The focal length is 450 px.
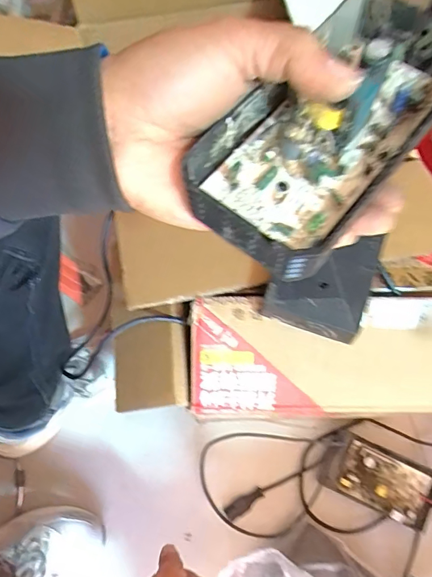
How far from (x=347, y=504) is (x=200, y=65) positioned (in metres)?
0.652

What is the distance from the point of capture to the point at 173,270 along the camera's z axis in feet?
1.531

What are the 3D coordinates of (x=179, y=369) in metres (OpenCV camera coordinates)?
(-0.038, 0.086, 0.466)

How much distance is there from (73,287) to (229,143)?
0.596 metres

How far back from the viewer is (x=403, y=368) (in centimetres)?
44.7

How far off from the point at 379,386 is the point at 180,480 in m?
0.379

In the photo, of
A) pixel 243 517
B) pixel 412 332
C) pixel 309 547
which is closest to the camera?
pixel 412 332

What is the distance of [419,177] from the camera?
53.8 cm

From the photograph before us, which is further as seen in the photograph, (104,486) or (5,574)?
(104,486)

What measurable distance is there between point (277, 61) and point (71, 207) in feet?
0.401

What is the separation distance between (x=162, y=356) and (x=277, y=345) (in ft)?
0.415

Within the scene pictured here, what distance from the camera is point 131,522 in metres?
0.654

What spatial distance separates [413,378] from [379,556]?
0.368m

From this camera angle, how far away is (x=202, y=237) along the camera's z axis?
490 millimetres

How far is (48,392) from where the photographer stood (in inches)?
21.71

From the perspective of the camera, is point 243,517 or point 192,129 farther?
point 243,517

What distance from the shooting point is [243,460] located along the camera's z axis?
67.6cm

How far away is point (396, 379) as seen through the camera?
1.467ft

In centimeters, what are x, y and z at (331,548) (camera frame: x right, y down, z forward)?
(15.7, 35.1, 57.3)

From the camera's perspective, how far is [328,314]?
1.335ft

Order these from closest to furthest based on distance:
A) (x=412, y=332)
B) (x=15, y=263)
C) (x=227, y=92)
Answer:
1. (x=227, y=92)
2. (x=15, y=263)
3. (x=412, y=332)

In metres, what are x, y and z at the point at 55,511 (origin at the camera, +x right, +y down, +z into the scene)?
(-0.234, 0.326, 0.624)

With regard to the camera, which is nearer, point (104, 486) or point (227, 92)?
point (227, 92)
